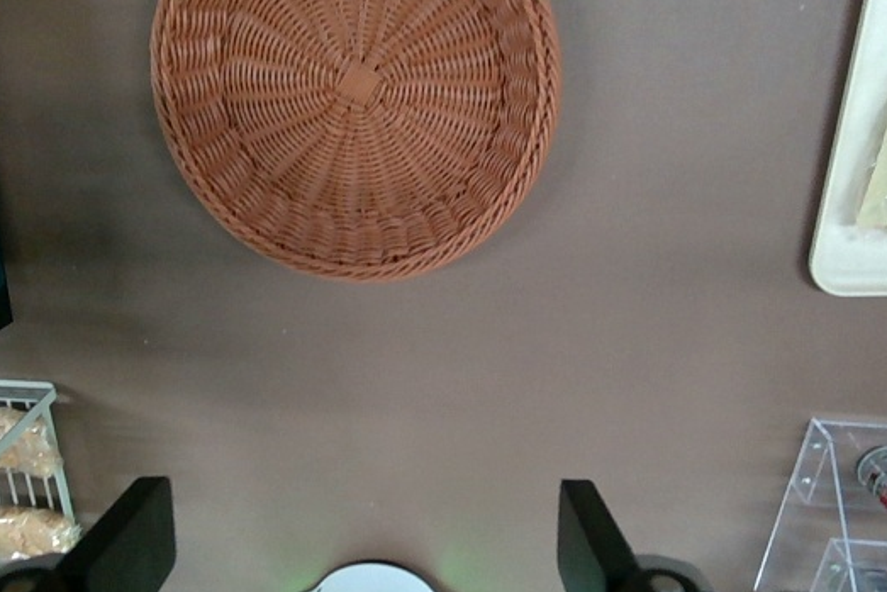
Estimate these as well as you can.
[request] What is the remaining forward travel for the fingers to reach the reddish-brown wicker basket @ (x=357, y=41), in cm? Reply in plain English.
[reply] The gripper's remaining advance to be level with the reddish-brown wicker basket @ (x=357, y=41) is 36.5 cm.
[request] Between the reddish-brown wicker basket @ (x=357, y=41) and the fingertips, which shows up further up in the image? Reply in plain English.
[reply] In the image, the reddish-brown wicker basket @ (x=357, y=41) appears further up.
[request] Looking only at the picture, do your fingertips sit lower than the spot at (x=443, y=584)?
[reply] No.
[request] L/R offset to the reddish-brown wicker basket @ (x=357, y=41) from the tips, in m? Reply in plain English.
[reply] Lining my fingers up with the reddish-brown wicker basket @ (x=357, y=41) takes a sideways move of 0.033 m left.
